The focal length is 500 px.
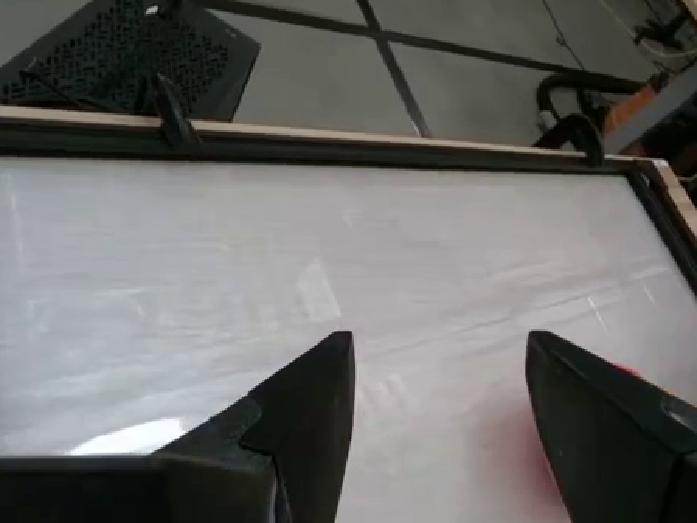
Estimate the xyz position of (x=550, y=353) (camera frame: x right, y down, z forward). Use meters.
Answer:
(0.037, 0.017, 0.089)

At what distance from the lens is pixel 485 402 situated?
18.45 inches

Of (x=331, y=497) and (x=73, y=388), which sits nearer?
(x=331, y=497)

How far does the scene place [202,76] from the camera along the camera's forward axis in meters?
0.918

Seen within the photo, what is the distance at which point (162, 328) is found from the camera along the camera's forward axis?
1.222 ft

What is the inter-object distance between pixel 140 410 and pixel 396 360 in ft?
0.687

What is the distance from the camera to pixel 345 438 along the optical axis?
0.093 m

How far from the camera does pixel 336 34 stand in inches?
87.65

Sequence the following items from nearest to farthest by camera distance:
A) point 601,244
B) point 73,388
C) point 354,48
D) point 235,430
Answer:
point 235,430, point 73,388, point 601,244, point 354,48

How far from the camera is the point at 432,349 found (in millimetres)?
472

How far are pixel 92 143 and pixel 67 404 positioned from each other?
0.201 metres

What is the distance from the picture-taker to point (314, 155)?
51.5cm

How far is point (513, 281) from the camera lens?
1.896ft

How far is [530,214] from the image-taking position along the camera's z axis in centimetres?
66.3

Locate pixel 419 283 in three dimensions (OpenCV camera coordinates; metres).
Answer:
(0.074, 0.022, 0.508)

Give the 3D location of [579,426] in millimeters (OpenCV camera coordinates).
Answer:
(37, 27, 77)

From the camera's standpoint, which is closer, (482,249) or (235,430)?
(235,430)

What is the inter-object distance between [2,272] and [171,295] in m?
0.104

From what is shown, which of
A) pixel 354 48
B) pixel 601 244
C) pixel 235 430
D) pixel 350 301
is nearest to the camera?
pixel 235 430

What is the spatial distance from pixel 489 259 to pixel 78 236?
411 mm

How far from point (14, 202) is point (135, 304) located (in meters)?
0.108

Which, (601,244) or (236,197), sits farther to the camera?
(601,244)

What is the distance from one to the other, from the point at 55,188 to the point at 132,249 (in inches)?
2.75
